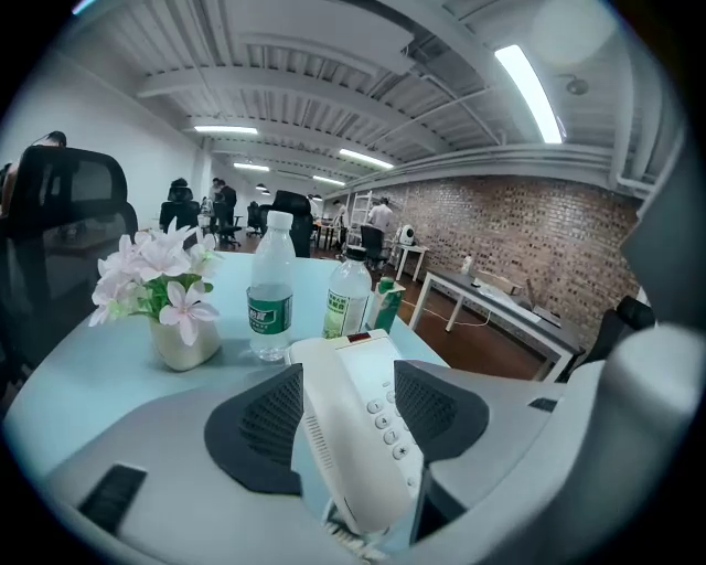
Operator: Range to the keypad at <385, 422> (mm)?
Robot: Roughly 146 mm from the viewpoint.
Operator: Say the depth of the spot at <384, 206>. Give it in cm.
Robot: Estimated at 330.2 cm.
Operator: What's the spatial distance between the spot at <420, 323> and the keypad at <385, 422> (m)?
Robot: That's roughly 2.135 m.
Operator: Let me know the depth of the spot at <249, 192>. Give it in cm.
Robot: I'd say 441.8 cm.
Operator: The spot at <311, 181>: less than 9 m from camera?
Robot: yes
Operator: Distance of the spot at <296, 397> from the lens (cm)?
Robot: It's 7.9 cm away.
